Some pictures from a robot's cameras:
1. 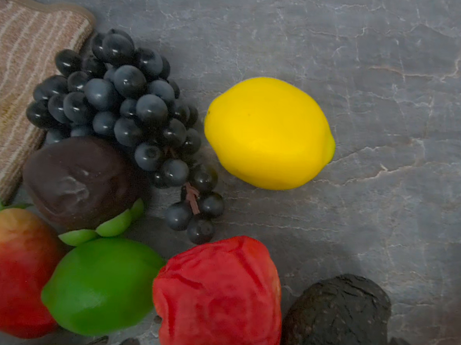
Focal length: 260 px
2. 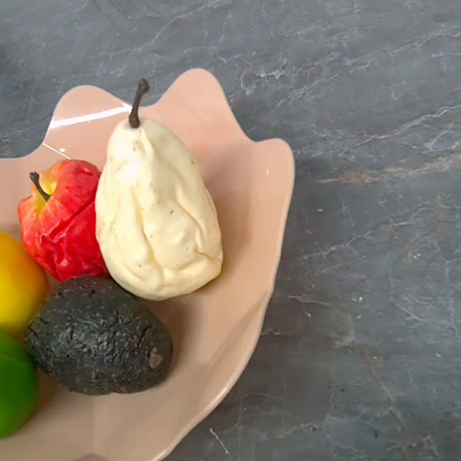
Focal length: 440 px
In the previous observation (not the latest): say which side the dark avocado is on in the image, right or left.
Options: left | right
right
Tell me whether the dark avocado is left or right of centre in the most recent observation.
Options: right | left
left
